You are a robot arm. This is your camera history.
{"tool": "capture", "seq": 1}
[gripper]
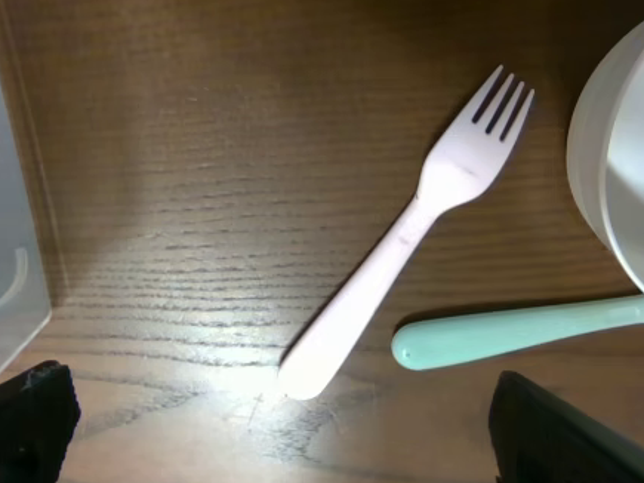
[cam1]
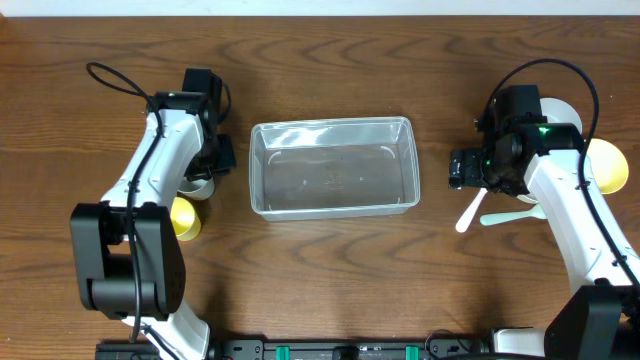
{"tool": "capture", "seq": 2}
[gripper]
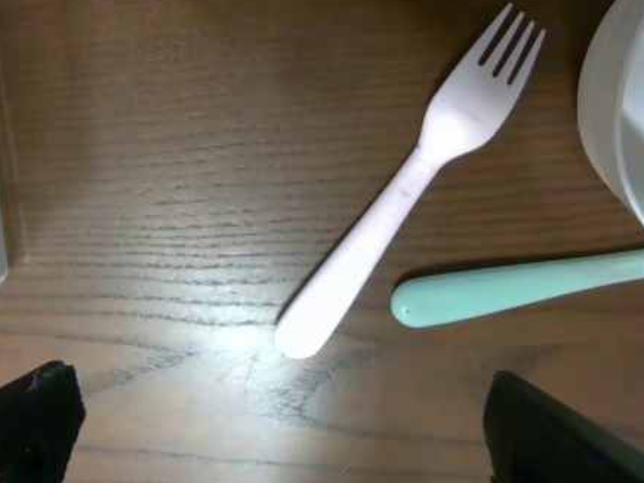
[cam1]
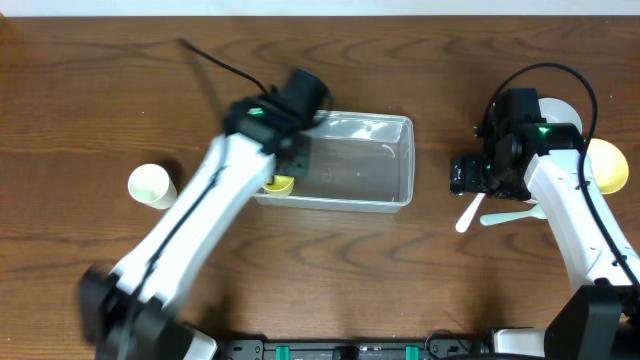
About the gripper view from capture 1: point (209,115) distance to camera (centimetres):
18.7
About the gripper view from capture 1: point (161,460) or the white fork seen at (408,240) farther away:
point (161,460)
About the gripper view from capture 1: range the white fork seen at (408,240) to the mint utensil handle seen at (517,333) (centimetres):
6.2
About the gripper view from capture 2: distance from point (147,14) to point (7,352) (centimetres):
16.8
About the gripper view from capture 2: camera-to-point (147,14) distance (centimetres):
16.8
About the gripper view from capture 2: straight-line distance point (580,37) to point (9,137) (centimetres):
21.9
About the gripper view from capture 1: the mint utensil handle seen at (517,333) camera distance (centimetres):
21.1
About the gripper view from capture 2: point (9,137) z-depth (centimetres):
18.2
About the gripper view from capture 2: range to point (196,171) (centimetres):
18.9
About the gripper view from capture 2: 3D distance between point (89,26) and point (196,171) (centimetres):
6.6
